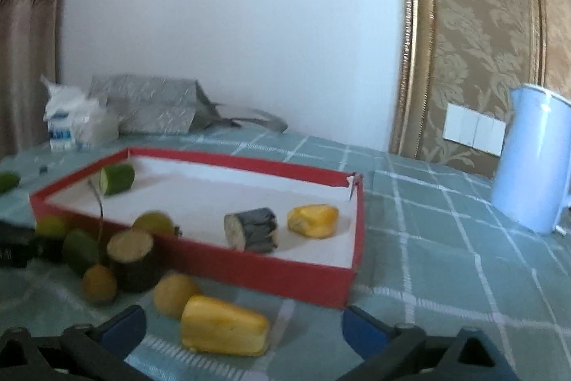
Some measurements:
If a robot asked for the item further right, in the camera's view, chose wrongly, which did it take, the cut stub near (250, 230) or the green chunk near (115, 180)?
the green chunk
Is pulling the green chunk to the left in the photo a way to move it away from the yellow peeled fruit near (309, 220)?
yes
